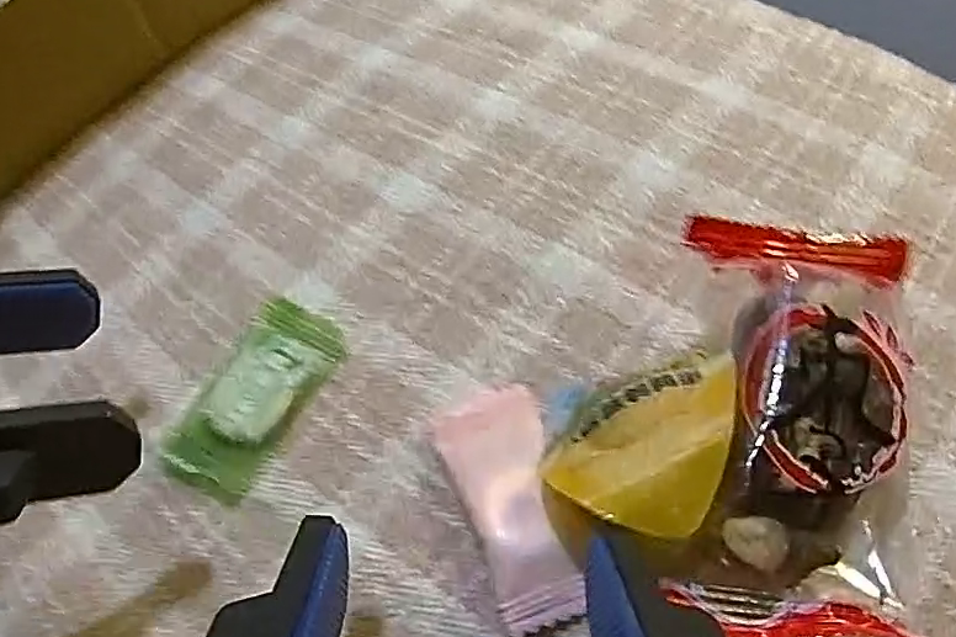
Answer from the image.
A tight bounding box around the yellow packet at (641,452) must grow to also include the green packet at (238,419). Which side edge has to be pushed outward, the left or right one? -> Left.
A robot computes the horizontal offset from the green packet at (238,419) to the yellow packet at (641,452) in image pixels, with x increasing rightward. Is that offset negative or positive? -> Positive.
